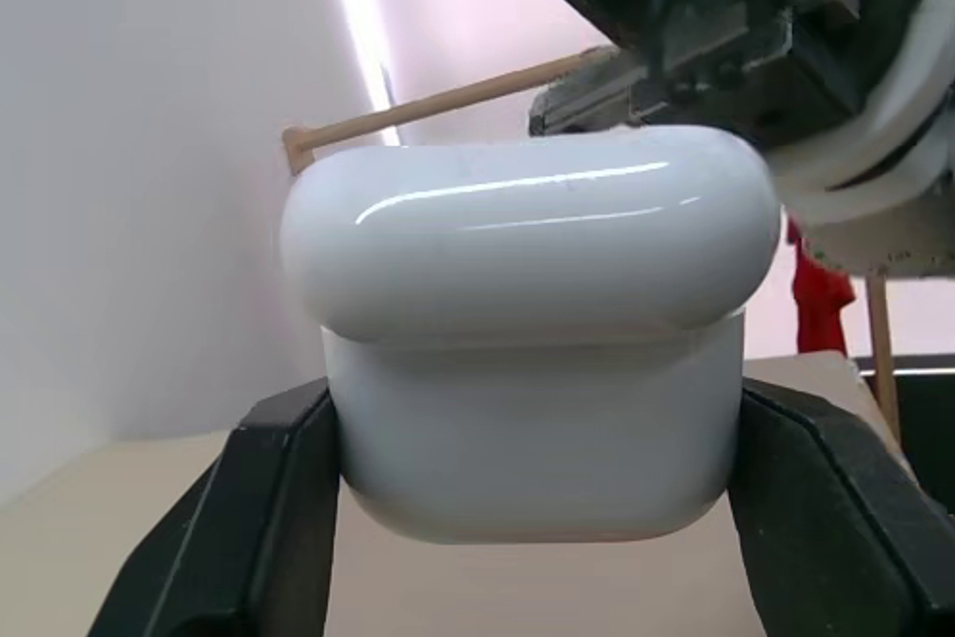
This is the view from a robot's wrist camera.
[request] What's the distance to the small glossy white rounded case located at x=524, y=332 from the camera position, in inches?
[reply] 3.1 inches
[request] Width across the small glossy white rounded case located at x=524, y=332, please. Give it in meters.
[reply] 0.048 meters
